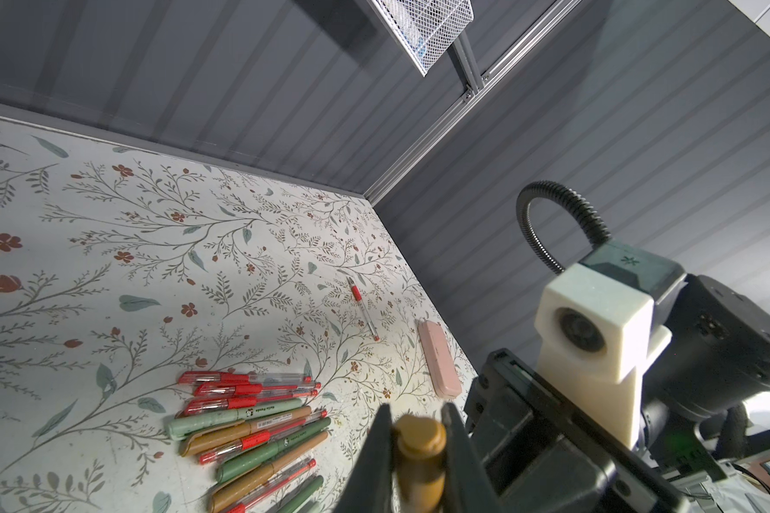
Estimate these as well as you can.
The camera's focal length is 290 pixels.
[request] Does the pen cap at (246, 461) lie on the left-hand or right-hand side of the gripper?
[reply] Left, I think.
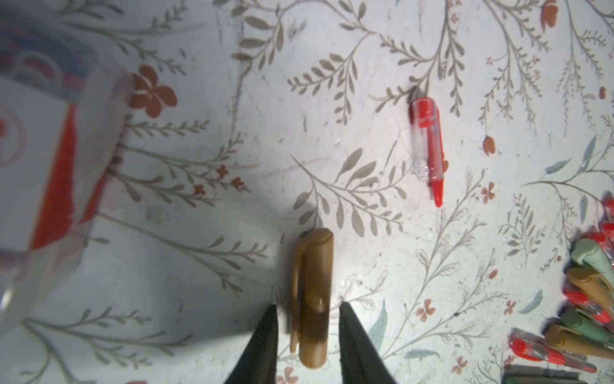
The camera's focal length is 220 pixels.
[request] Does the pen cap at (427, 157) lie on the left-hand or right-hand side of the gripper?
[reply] Right, I think.
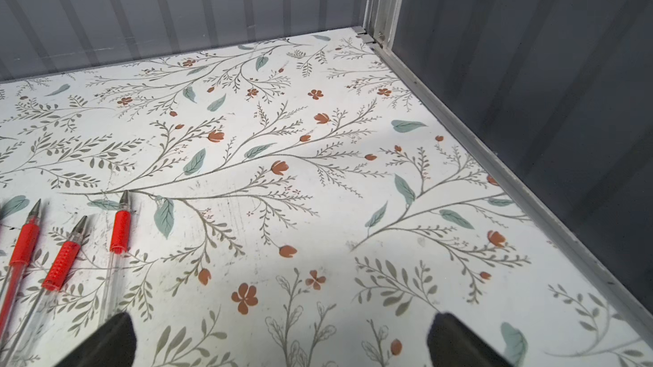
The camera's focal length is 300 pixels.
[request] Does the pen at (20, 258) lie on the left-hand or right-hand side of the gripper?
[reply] Left, I think.
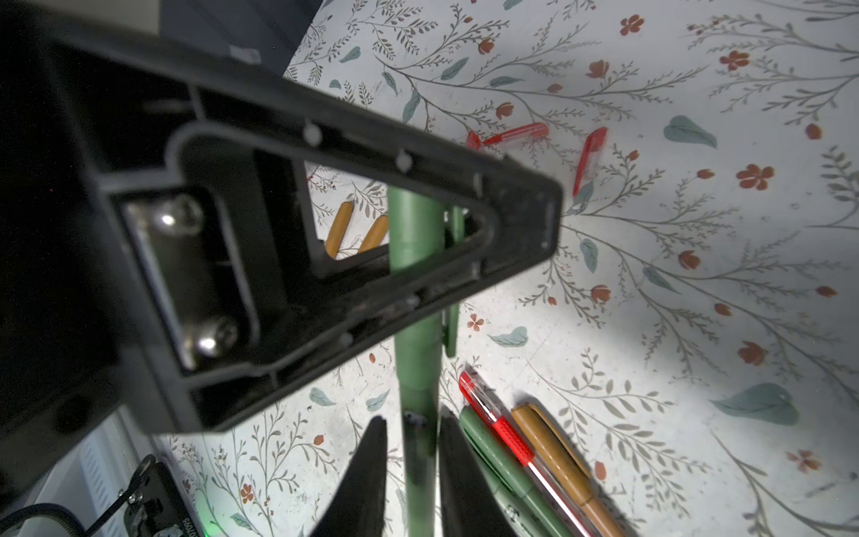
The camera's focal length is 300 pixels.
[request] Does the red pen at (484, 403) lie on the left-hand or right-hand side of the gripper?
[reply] Right, I think.
